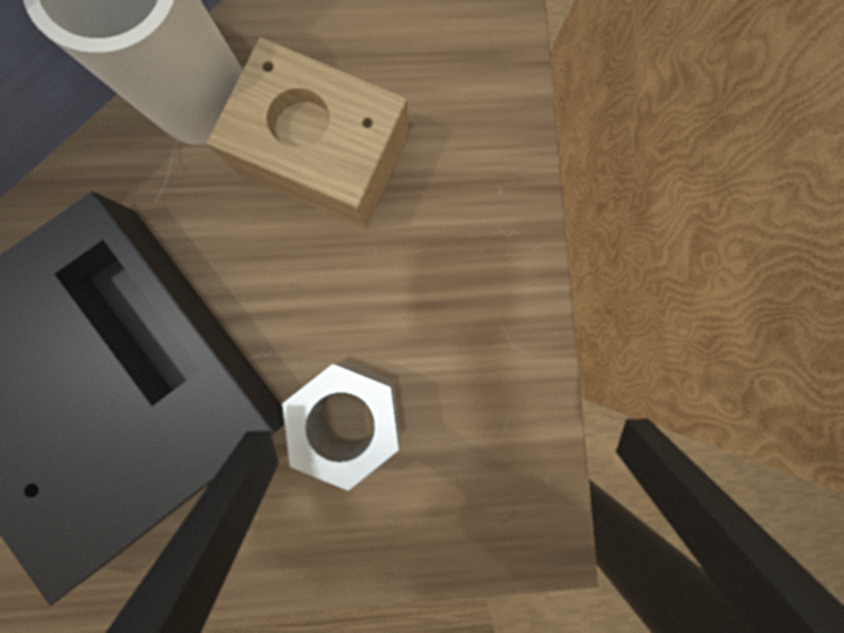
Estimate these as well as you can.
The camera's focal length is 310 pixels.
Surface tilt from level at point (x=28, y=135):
90 deg
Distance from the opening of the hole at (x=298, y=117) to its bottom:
7 mm
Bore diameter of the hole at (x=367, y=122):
4 mm
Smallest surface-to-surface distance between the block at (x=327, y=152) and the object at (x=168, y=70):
8 mm
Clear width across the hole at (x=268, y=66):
4 mm
